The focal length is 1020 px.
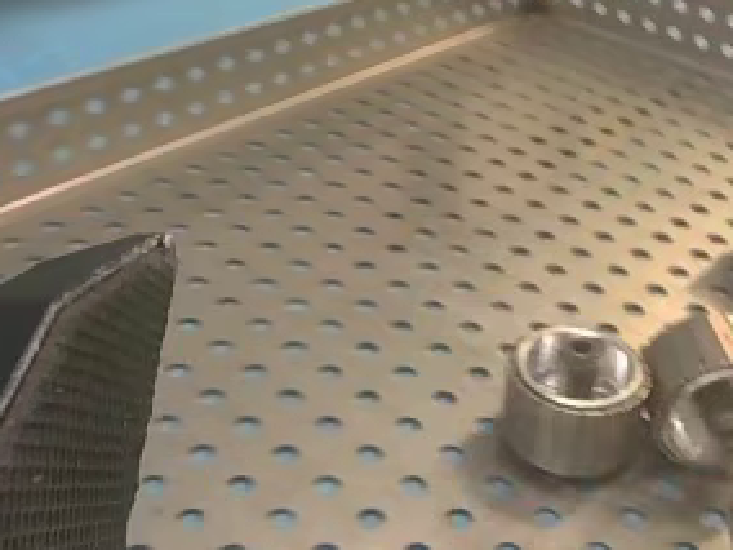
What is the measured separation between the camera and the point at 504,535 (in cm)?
23.8

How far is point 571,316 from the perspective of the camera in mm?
315

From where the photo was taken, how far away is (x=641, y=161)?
0.40 metres

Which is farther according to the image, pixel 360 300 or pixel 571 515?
pixel 360 300

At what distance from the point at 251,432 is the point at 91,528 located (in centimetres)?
18.2

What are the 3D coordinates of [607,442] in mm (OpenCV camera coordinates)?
(59, 41, 248)

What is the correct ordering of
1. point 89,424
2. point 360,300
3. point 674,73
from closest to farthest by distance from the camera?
1. point 89,424
2. point 360,300
3. point 674,73

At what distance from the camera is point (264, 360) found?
288 millimetres

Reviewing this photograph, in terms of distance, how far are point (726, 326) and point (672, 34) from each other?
277 millimetres

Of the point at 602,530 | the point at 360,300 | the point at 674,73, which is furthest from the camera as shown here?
the point at 674,73

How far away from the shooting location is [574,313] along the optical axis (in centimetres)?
31.4

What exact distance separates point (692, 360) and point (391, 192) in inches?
5.85

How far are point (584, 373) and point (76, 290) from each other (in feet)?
0.63

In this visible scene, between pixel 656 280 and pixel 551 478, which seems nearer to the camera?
pixel 551 478

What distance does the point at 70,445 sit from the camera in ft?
0.26

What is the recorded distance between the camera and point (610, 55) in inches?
19.30

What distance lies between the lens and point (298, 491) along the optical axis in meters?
0.25

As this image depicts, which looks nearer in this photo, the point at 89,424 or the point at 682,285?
the point at 89,424

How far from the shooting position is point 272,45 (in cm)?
41.1

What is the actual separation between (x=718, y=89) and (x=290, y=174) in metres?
0.22

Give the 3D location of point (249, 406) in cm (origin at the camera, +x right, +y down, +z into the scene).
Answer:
(-3.0, 3.4, 27.1)

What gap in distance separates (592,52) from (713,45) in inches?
2.31

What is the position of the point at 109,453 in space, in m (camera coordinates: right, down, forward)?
(-0.021, 0.015, 0.086)
